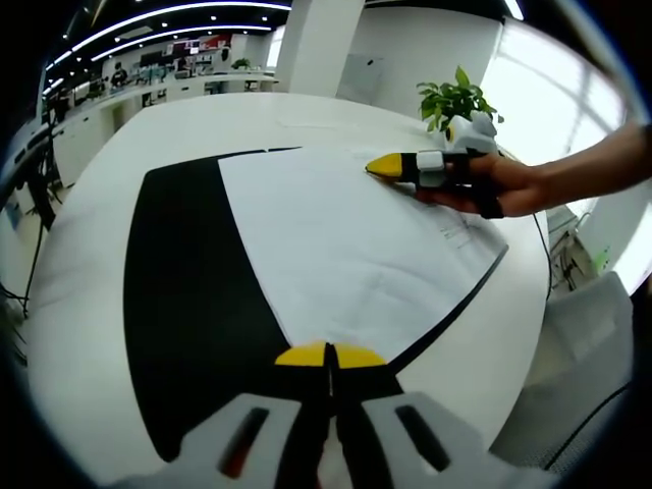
- With the spot at pixel <460, 388> as zero, what's the depth of the spot at pixel <509, 236> (cm)?
- About 20.7 centimeters.
- With the spot at pixel <168, 338> as zero, what's the depth of the spot at pixel <303, 92> (cm)?
- About 216.9 centimeters.
- With the spot at pixel <333, 423> as zero, what's the depth of the spot at pixel <325, 105> (cm)?
- About 63.4 centimeters.
- How far is the spot at pixel <402, 85> from where the picture was taken (cm)?
- I'd say 215.4 centimeters.
- I need the actual distance from the spot at pixel <509, 236> to the spot at pixel <460, 388>, not the on-screen one. Use cm.
- Around 35.9 centimeters.
- Roughly how far is the spot at pixel <168, 338> from the spot at pixel <325, 105> in the actual scene (cm)?
- I get 87.3 centimeters.
